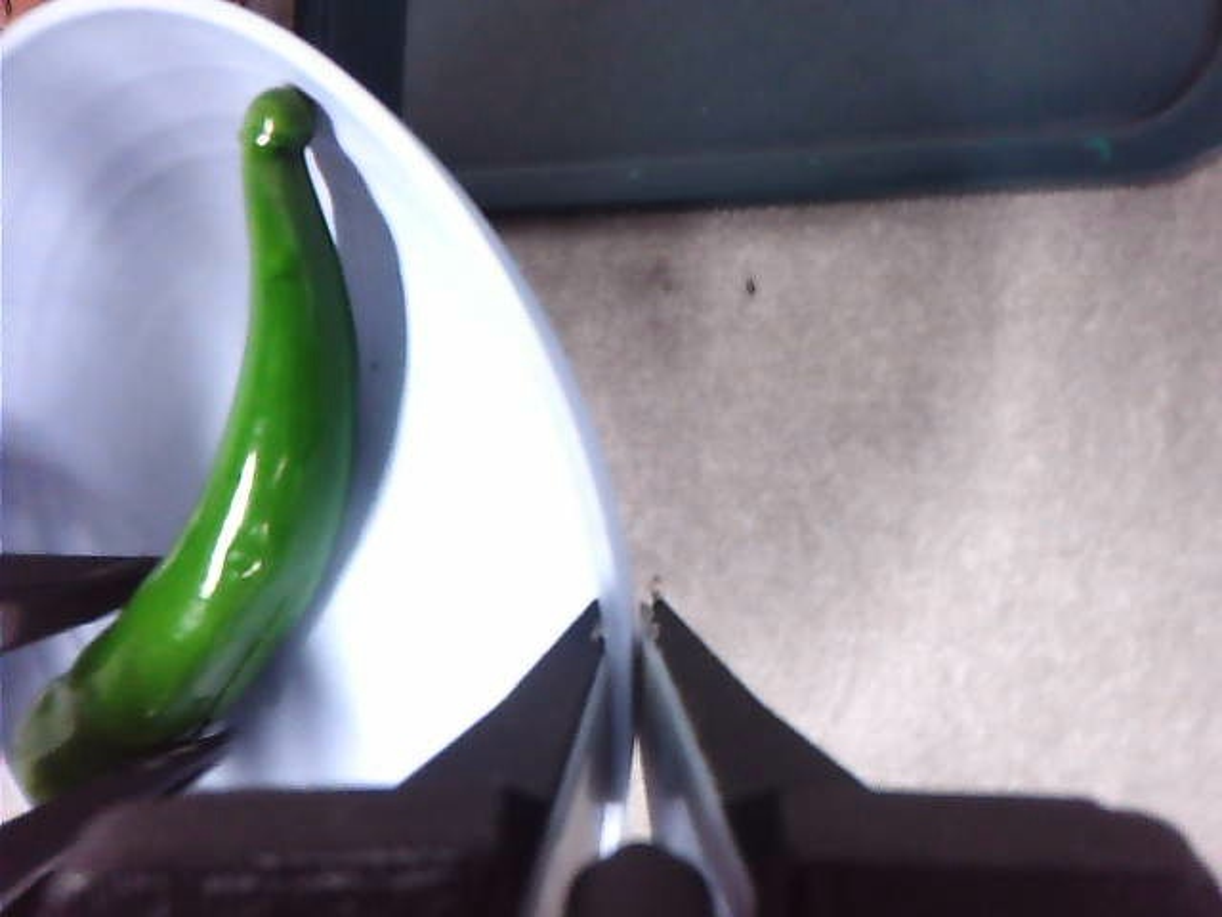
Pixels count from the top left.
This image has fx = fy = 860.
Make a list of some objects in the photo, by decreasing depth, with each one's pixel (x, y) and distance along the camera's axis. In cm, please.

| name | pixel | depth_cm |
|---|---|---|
| dark green tray | [531, 104] | 24.6 |
| green chili pepper | [258, 541] | 14.4 |

